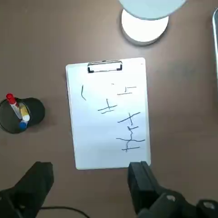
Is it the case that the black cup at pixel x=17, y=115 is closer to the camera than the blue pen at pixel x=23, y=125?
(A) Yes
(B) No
(B) No
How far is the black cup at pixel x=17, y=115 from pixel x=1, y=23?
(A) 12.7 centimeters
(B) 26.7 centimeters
(B) 26.7 centimeters
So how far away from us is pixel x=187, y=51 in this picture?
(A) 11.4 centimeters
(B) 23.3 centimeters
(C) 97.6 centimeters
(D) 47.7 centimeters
(D) 47.7 centimeters
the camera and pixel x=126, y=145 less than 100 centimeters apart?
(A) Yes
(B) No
(A) Yes
